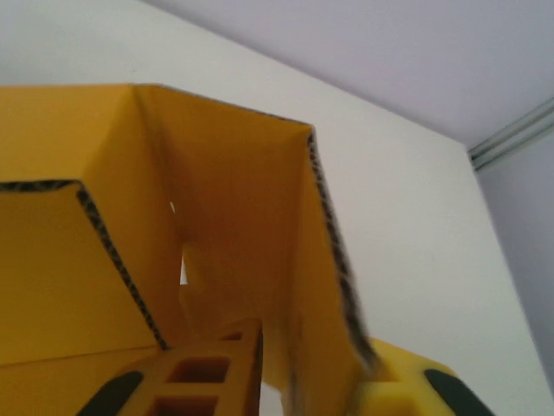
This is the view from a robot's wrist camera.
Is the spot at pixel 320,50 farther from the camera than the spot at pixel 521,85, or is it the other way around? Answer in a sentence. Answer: I think the spot at pixel 521,85.
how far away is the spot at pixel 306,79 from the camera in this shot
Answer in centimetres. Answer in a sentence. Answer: I'd say 45.2 centimeters.
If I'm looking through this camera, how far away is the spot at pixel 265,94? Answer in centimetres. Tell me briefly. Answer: Close to 39.9 centimeters.
